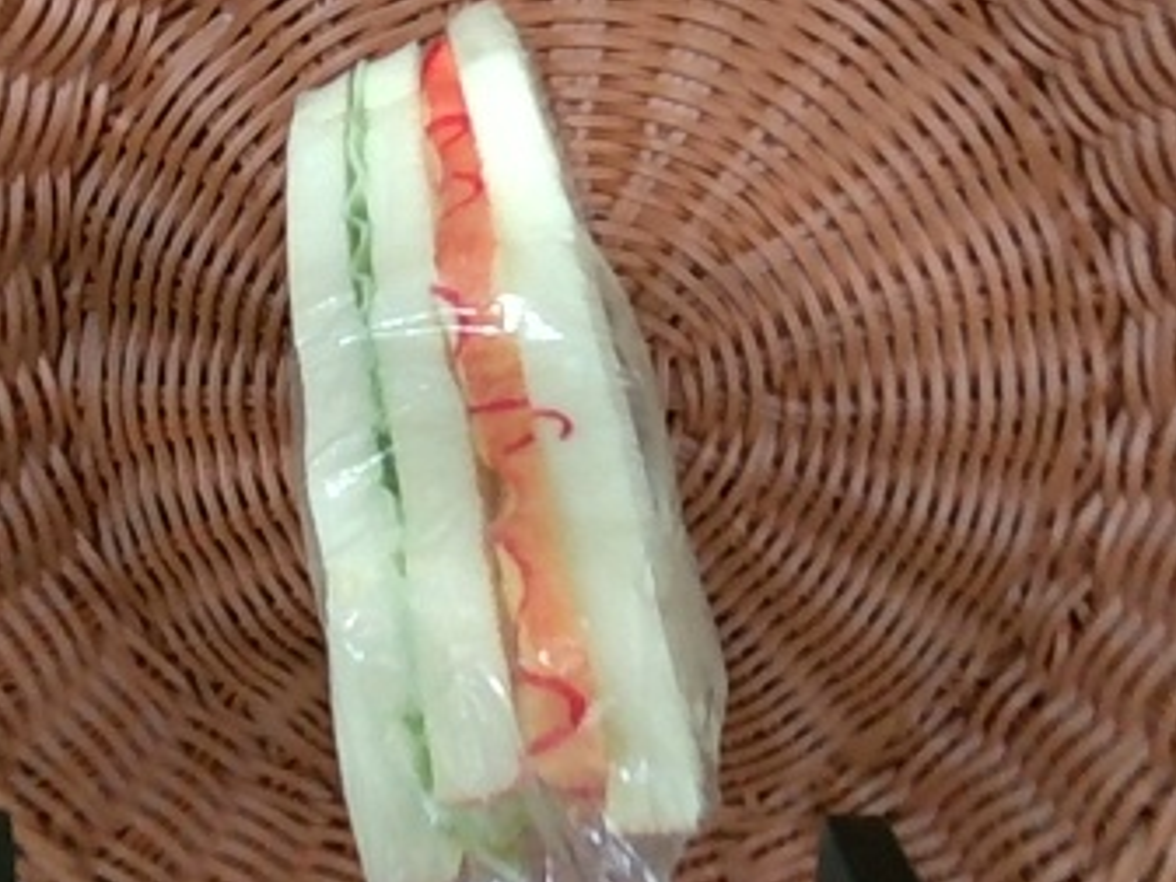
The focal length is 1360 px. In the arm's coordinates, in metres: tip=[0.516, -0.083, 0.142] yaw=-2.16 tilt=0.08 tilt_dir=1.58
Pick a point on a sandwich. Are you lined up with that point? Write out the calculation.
Sandwich: pixel (491, 495)
Spot straight below the gripper: (446, 762)
Gap right in the picture ≈ 0.004 m
Gap up in the picture ≈ 0.029 m
Picture right, in the arm's axes = (cos(yaw), sin(yaw)) = (cos(-2.16), sin(-2.16)) = (-0.556, -0.831)
Picture up, in the arm's axes = (-sin(yaw), cos(yaw)) = (0.831, -0.556)
Move = gap right × picture right + gap up × picture up = 0.004 × (-0.556, -0.831) + 0.029 × (0.831, -0.556) = (0.022, -0.019) m
New position = tip + move = (0.516, -0.083) + (0.022, -0.019) = (0.538, -0.102) m
Length of the move = √(0.022² + (-0.019)²) = 0.029 m
Lined up (within 0.02 m)? 0.029 ≥ 0.02, so no
